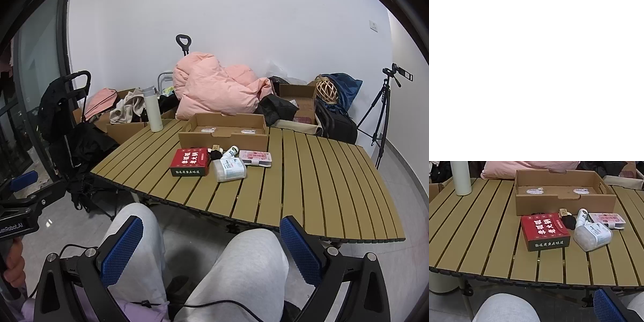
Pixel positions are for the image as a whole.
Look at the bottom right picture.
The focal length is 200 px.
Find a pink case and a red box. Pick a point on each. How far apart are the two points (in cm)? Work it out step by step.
Pink case: pixel (609, 220), depth: about 52.4 cm
Red box: pixel (544, 232), depth: about 47.8 cm
Gap across the image: about 20.7 cm
Depth gap = 52.4 - 47.8 = 4.6 cm
Distance = sqrt(gap across the image^2 + depth gap^2) = sqrt(20.7^2 + 4.6^2) = 21.2 cm
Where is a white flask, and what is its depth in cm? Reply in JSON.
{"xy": [459, 164], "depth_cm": 65.4}
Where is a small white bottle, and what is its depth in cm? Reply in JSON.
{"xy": [581, 215], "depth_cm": 53.5}
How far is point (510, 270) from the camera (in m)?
0.431
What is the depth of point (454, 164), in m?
0.652
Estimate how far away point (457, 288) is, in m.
0.971
